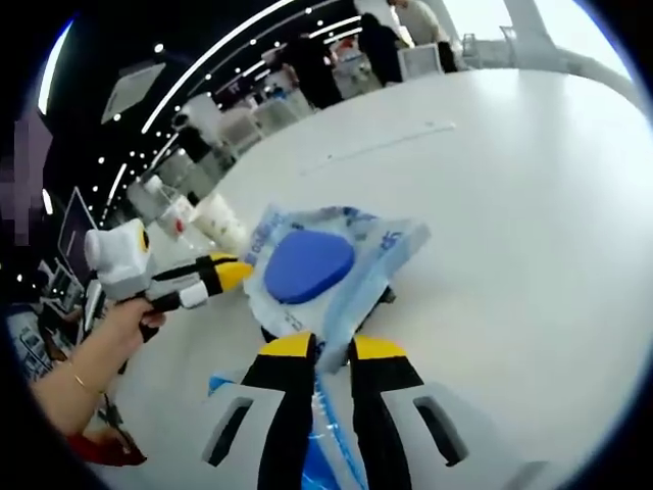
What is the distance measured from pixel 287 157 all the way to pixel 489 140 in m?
0.447

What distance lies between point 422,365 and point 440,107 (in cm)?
47.1

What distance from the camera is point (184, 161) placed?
147.76 inches

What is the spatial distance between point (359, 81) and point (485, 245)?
296.6cm

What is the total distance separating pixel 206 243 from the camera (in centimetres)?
38.7

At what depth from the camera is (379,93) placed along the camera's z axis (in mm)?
663

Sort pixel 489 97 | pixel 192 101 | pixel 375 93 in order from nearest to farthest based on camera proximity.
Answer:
pixel 489 97
pixel 375 93
pixel 192 101

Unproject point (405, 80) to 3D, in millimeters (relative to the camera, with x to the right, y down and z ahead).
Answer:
(652, -1398, 1418)

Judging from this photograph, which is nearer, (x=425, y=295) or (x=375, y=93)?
(x=425, y=295)

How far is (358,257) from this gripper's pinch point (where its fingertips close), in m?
0.051

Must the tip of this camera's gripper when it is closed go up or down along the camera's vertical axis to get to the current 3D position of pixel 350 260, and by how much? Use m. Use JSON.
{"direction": "up", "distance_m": 0.041}

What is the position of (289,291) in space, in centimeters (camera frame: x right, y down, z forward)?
(-3.2, 3.9, 16.3)

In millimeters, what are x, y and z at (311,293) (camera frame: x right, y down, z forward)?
(-14, 38, 153)

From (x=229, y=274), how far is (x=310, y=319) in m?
0.127

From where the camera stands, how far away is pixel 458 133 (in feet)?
0.854

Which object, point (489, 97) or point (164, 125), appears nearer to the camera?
point (489, 97)

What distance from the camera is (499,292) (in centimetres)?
11.2

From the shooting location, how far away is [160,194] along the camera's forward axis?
0.922 ft

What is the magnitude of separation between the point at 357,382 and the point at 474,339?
8.8cm

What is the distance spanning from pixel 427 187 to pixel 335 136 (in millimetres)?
325

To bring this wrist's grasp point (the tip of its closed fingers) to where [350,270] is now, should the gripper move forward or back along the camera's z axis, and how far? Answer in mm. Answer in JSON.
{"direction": "forward", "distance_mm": 25}

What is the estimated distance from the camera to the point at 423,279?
0.492ft

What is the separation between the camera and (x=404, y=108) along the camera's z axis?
425 mm

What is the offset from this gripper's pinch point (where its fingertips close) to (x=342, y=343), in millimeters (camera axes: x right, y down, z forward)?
(-5, -1, -23)

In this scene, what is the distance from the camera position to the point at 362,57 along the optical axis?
3.560 meters

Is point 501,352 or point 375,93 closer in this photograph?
point 501,352

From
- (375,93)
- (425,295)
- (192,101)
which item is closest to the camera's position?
(425,295)
